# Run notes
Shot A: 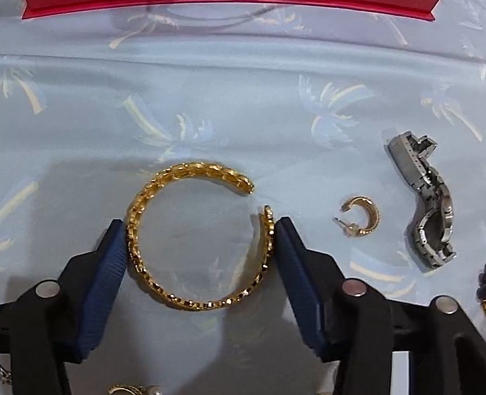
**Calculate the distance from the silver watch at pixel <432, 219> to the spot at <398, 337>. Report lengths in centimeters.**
Roughly 8.6 cm

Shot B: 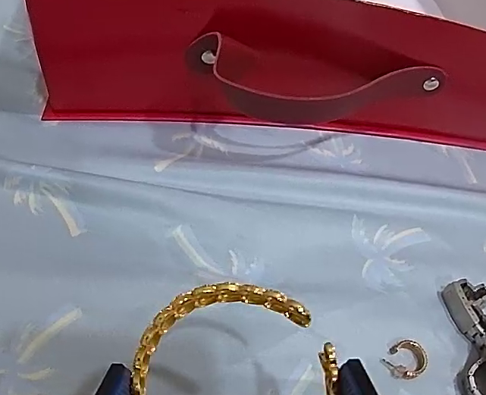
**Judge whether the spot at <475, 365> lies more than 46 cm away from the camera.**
Nope

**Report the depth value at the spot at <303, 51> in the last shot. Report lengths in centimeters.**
Roughly 24.2 cm

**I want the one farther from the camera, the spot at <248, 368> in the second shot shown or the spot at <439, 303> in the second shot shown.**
The spot at <439, 303> in the second shot shown

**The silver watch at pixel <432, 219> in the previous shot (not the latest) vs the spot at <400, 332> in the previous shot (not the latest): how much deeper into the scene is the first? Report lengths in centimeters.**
Roughly 6.5 cm

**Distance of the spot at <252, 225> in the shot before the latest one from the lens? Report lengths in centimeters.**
Roughly 13.6 cm

